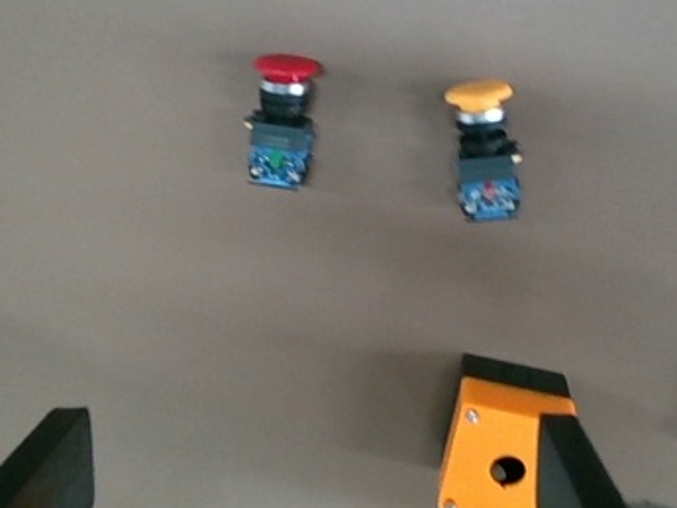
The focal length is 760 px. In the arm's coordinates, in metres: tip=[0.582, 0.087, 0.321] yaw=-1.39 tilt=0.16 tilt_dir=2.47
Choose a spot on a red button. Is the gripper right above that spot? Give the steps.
Red button: pixel (285, 69)
Going straight down, the gripper lands at: (409, 139)
Offset right in the image ≈ -0.072 m
Offset up in the image ≈ 0.048 m
Image right, in the arm's axes = (cos(yaw), sin(yaw)) = (cos(-1.39), sin(-1.39)) = (0.180, -0.984)
Image up, in the arm's axes = (-sin(yaw), cos(yaw)) = (0.984, 0.180)
Move = offset right · image right + offset up · image up = -0.072 · (0.180, -0.984) + 0.048 · (0.984, 0.180) = (0.034, 0.079) m
New position = tip + move = (0.582, 0.087) + (0.034, 0.079) = (0.616, 0.166) m
Length of the move = √(0.034² + 0.079²) = 0.086 m
Lined up (within 0.02 m)? 0.086 ≥ 0.02, so no
